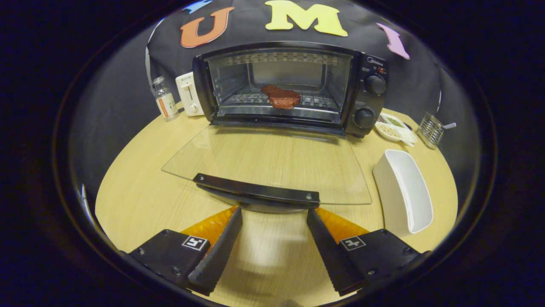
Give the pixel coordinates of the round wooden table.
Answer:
[140,192]

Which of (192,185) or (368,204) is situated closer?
(368,204)

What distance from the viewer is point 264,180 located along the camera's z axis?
0.167m

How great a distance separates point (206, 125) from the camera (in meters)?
0.306

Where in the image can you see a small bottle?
(165,98)

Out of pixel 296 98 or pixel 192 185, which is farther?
pixel 296 98

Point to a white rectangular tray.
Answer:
(404, 192)

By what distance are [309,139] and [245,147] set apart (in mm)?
116

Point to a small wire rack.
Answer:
(430, 128)

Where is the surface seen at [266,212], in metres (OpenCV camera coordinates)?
(-0.011, 0.075, 0.145)

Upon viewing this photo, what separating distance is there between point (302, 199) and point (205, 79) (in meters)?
0.288

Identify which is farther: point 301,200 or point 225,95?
point 225,95

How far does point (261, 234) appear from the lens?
0.123 m

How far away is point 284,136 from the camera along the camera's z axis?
9.94 inches

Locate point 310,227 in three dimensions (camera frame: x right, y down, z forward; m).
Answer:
(0.036, 0.087, 0.121)

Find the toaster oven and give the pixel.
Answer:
(294, 85)

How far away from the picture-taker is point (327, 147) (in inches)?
8.77

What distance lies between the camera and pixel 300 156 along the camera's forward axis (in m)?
0.205

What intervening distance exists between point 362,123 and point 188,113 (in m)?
0.456

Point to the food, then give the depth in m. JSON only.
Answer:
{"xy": [280, 97], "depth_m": 0.243}

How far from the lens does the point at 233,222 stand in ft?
0.358

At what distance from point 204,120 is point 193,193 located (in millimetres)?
253

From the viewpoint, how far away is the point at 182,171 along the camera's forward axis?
17.9cm
